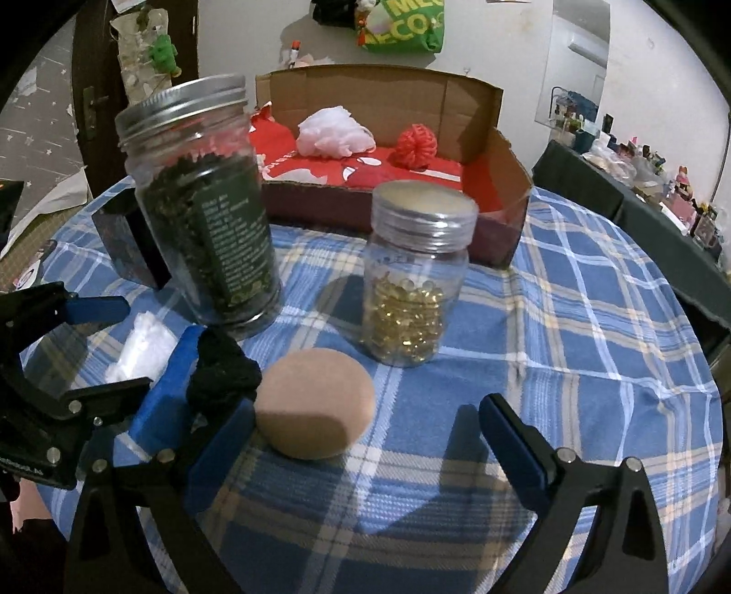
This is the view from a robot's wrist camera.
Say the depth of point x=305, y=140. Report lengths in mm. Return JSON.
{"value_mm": 297}
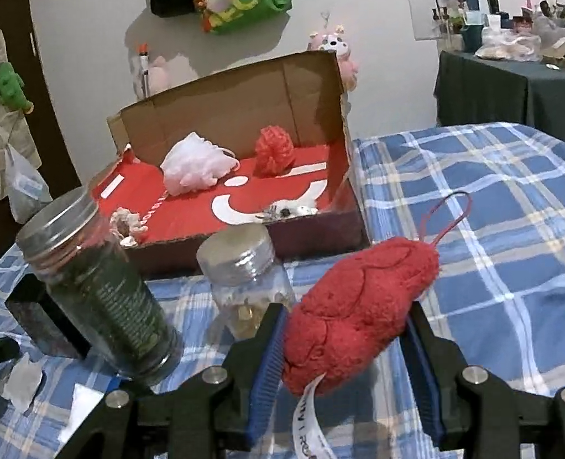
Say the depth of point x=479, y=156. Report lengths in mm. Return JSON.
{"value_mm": 340}
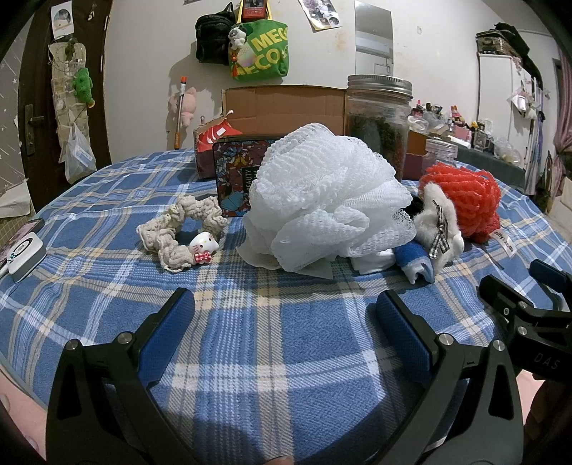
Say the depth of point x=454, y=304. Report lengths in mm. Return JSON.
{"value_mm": 100}
